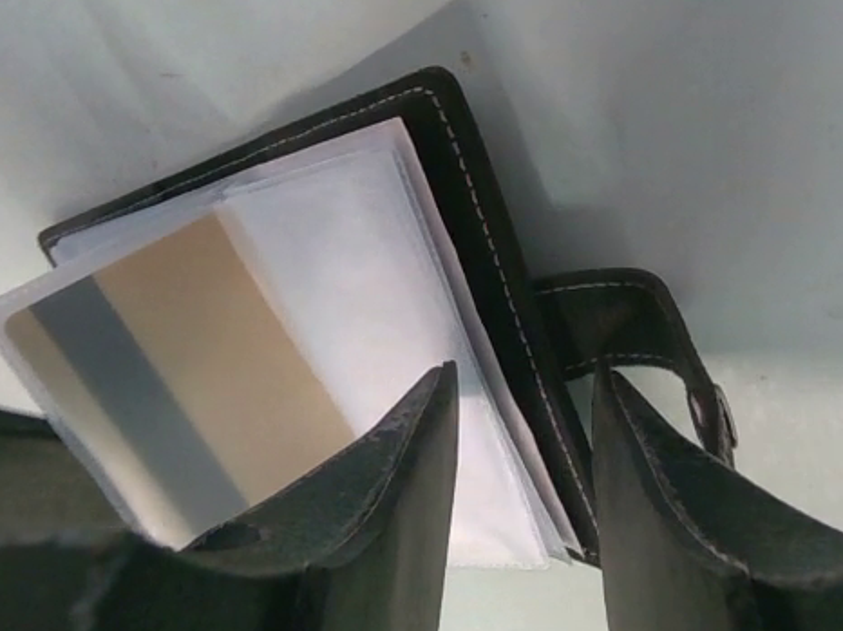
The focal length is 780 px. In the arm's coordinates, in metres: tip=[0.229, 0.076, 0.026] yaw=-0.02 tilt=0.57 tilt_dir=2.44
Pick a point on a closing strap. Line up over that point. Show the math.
Closing strap: at (612, 317)
Where the gripper would land: (533, 370)
Gap right in the picture ≈ 0.013 m
Gap up in the picture ≈ 0.011 m
Picture right, in the arm's axes = (cos(yaw), sin(yaw)) = (cos(-0.02), sin(-0.02)) = (1.000, -0.020)
Picture up, in the arm's axes = (-sin(yaw), cos(yaw)) = (0.020, 1.000)
Move = gap right × picture right + gap up × picture up = 0.013 × (1.000, -0.020) + 0.011 × (0.020, 1.000) = (0.013, 0.011) m
Target = tip + move = (0.229, 0.076) + (0.013, 0.011) = (0.242, 0.087) m
Length of the move = √(0.013² + 0.011²) = 0.017 m
Lined up before moving (within 0.02 m)? 0.017 < 0.02, so yes
